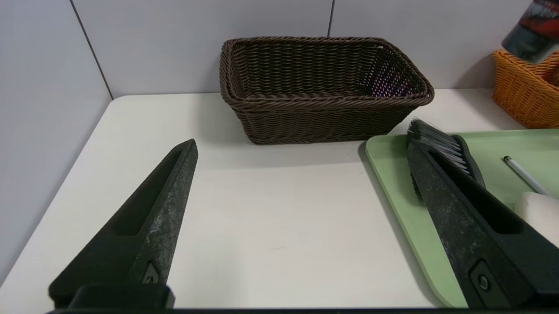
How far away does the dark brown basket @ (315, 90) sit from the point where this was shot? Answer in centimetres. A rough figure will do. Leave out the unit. 54
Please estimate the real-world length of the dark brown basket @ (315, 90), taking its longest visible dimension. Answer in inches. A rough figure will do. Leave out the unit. 12
